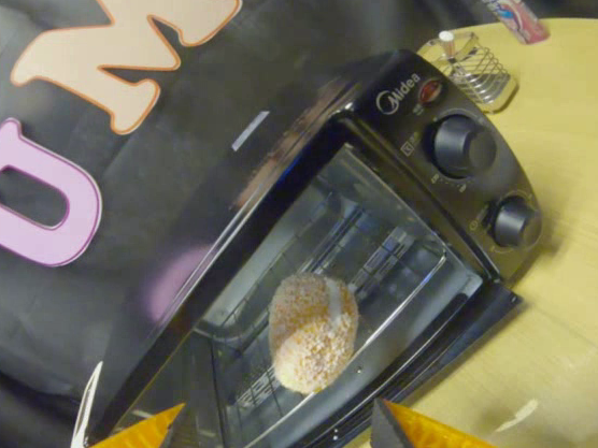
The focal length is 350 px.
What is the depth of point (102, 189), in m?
0.575
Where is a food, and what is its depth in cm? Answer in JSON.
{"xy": [312, 316], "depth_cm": 19.8}
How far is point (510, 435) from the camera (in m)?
0.172
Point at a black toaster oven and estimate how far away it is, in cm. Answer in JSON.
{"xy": [388, 157], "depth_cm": 15.0}
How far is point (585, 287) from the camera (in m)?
0.180
